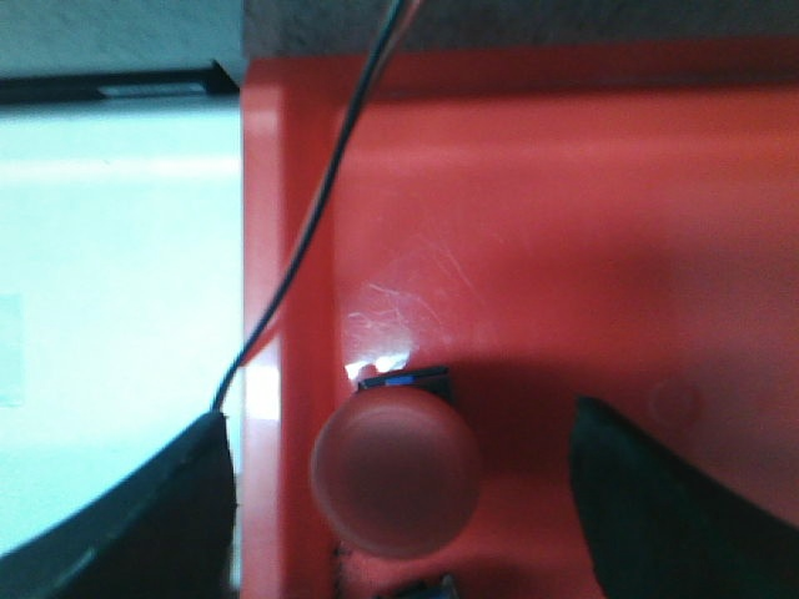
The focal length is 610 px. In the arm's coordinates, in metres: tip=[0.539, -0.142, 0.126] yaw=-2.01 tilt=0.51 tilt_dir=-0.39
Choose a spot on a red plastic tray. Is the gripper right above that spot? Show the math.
Red plastic tray: pixel (558, 242)
Where the gripper would land: (413, 445)
Gap right in the picture: about 0.050 m
Gap up in the picture: about 0.059 m
Picture right, in the arm's axes = (cos(yaw), sin(yaw)) = (cos(-2.01), sin(-2.01)) = (-0.425, -0.905)
Picture up, in the arm's axes = (-sin(yaw), cos(yaw)) = (0.905, -0.425)
Move = gap right * picture right + gap up * picture up = 0.050 * (-0.425, -0.905) + 0.059 * (0.905, -0.425) = (0.032, -0.070) m
Goal = tip + move = (0.539, -0.142) + (0.032, -0.070) = (0.571, -0.212) m
Length of the move = sqrt(0.032^2 + (-0.070)^2) = 0.077 m
Lined up (within 0.02 m)? 0.077 >= 0.02, so no
